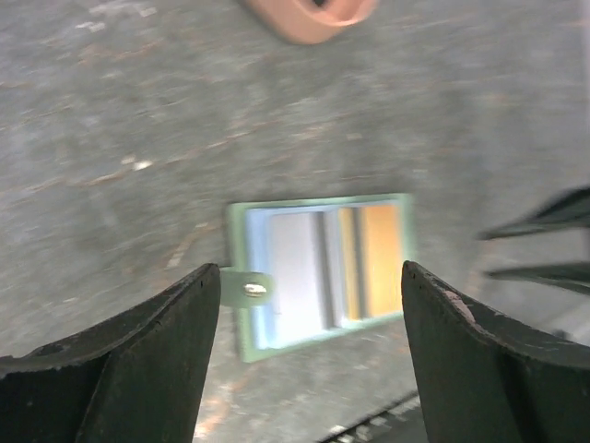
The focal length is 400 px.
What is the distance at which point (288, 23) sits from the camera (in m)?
0.265

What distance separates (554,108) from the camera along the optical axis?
493 mm

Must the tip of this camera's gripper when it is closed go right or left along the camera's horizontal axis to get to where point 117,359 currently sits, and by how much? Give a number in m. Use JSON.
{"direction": "left", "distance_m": 0.037}

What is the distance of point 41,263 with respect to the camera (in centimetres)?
20.9

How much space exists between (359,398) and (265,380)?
8.8 cm

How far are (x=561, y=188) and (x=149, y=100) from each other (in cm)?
50.2

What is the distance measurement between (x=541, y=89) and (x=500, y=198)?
172mm

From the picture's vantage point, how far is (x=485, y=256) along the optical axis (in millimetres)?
405

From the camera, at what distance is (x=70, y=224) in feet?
0.710

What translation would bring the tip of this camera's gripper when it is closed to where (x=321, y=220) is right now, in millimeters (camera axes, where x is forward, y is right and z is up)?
(139, 14, 20)

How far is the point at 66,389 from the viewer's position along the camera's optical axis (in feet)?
0.191

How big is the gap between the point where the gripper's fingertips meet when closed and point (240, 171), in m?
0.136

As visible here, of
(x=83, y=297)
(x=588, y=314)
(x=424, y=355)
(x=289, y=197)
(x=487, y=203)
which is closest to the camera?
(x=424, y=355)

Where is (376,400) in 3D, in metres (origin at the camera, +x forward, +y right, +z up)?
(0.322, 0.067, -0.146)

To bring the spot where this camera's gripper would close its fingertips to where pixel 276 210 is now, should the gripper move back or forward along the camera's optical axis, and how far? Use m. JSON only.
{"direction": "forward", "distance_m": 0.122}

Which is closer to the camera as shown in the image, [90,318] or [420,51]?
[90,318]

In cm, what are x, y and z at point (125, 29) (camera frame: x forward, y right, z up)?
(23.3, -9.7, 11.0)

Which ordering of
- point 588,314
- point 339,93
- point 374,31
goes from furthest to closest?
point 588,314
point 374,31
point 339,93

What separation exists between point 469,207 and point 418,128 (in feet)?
0.329

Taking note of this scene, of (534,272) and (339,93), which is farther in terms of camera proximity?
(339,93)

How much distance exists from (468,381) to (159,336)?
2.69 inches

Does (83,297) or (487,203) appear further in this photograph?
(487,203)

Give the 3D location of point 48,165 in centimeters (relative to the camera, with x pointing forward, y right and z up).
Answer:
(21.2, -12.8, 2.9)

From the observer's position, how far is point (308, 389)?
289mm

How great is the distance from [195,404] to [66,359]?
5.9 centimetres

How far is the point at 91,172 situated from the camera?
0.222 metres

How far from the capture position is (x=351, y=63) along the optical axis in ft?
1.049
